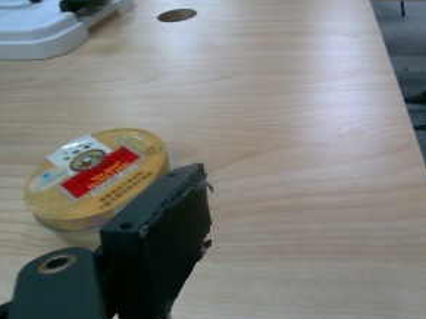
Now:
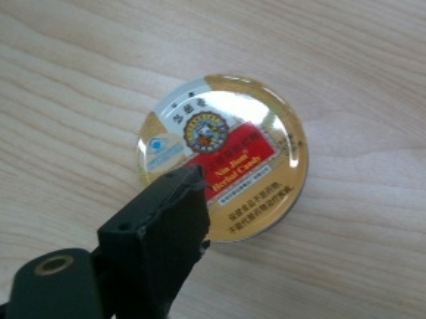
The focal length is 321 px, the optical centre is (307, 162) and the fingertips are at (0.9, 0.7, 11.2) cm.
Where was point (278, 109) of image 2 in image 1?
[144, 136]
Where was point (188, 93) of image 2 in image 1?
[77, 145]
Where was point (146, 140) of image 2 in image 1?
[36, 175]
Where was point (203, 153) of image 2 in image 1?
[83, 171]
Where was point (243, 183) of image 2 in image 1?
[113, 178]
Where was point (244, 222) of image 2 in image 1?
[112, 200]
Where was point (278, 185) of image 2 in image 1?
[142, 173]
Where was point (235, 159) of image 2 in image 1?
[109, 167]
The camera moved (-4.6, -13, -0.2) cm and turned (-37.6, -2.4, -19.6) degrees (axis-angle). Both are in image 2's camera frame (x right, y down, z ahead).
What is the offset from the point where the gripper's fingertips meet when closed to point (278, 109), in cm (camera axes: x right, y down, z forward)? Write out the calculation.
Same point in image 1: (144, 136)
Lens distortion: small
Without the rotation = (144, 136) rotated by (37.6, 2.4, 19.6) degrees = (167, -207)
Shift in y = -207 - 109 = -316 px
Pixels from centre = -207 - 162 = -369 px
Depth = (focal length × move down - pixels from centre × move ahead) / shift = (321 × (-13) - (-369) × (-0.2)) / (-316) = (-4173 - 73.8) / (-316) = -4246.8 / (-316) = 13.4 cm
Right of the camera = (x - centre x) × depth / focal length = (278 - 307) × 13.4 / 321 = -1.2 cm
Down from the camera = (y - centre y) × depth / focal length = (109 - 162) × 13.4 / 321 = -2.2 cm
Offset = (right, down, depth) - fingertips = (-1.2, -2.2, 13.4) - (0.9, 0.7, 11.2) = (-2.1, -2.9, 2.2) cm
If I closed now, would that point be between the fingertips? no
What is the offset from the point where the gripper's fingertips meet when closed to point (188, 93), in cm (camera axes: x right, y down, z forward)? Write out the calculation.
Same point in image 1: (77, 145)
Lens distortion: small
Without the rotation = (77, 145) rotated by (37.6, 2.4, 19.6) degrees = (75, -227)
Shift in y = -227 - 93 = -320 px
Pixels from centre = -227 - 162 = -389 px
Depth = (focal length × move down - pixels from centre × move ahead) / shift = (321 × (-13) - (-389) × (-0.2)) / (-320) = (-4173 - 77.8) / (-320) = -4250.8 / (-320) = 13.3 cm
Right of the camera = (x - centre x) × depth / focal length = (188 - 307) × 13.3 / 321 = -4.9 cm
Down from the camera = (y - centre y) × depth / focal length = (93 - 162) × 13.3 / 321 = -2.9 cm
Offset = (right, down, depth) - fingertips = (-4.9, -2.9, 13.3) - (0.9, 0.7, 11.2) = (-5.8, -3.6, 2.1) cm
If I closed now, would that point be between the fingertips? no
